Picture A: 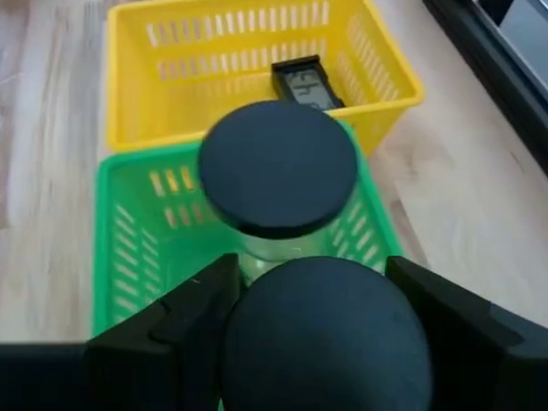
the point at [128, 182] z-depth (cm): 16.5
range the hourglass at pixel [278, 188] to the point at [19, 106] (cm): 24.5
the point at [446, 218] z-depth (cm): 21.0
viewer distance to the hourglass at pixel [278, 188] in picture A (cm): 10.0
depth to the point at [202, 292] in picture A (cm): 8.0
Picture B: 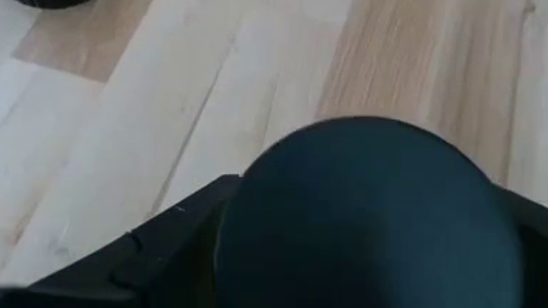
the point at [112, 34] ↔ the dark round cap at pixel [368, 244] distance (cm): 17.6
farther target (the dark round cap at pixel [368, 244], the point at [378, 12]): point at [378, 12]
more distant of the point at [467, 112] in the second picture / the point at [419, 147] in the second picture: point at [467, 112] in the second picture
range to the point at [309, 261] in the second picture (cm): 7.0
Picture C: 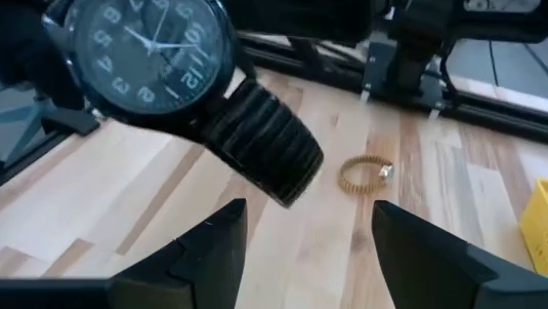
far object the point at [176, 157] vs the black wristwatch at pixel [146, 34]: point at [176, 157]
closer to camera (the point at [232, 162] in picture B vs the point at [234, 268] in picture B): point at [234, 268] in picture B
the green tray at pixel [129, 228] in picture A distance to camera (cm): 16.5
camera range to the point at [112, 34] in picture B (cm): 20.9
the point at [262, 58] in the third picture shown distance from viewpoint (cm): 55.6
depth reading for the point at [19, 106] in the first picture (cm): 25.7
